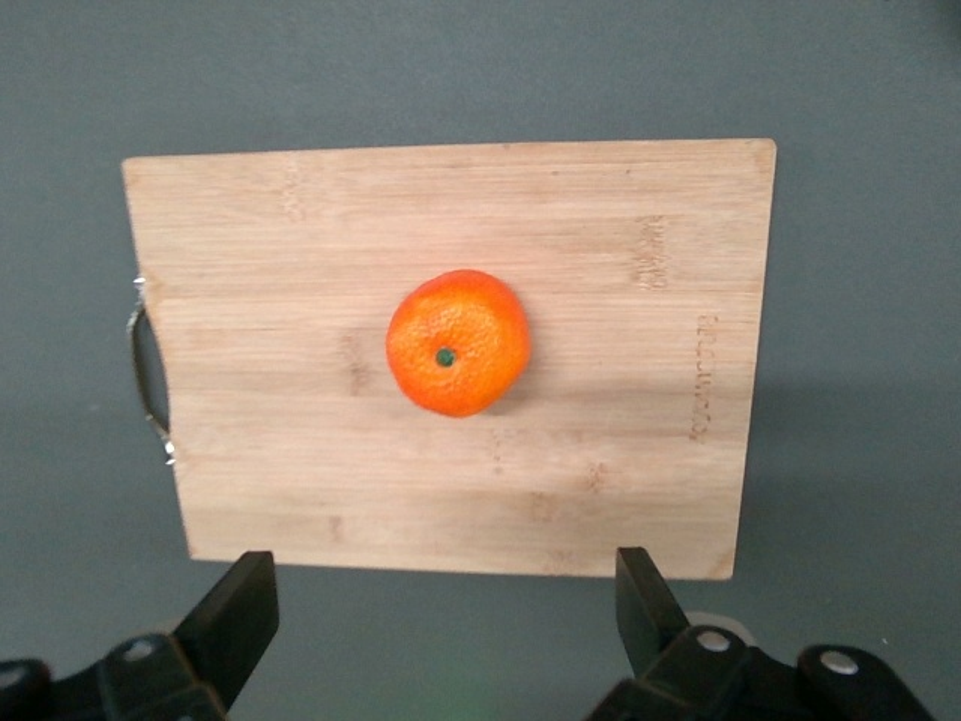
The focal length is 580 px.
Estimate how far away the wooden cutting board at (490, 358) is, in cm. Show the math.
True span ≈ 32.4 cm
Edge pixels: (162, 358), (754, 358)
Span in pixels = 754 − 162 = 592 px
Distance = focal length × true span ÷ span in pixels = 580 × 32.4 ÷ 592 = 31.7 cm
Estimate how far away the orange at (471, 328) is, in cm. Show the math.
True span ≈ 6.9 cm
Edge pixels: (406, 394), (510, 290)
Span in pixels = √((510 − 406)² + (394 − 290)²) = 147 px
Distance = focal length × true span ÷ span in pixels = 580 × 6.9 ÷ 147 = 27.2 cm
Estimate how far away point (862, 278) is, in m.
0.296
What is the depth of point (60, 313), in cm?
33.9
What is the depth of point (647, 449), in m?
0.317
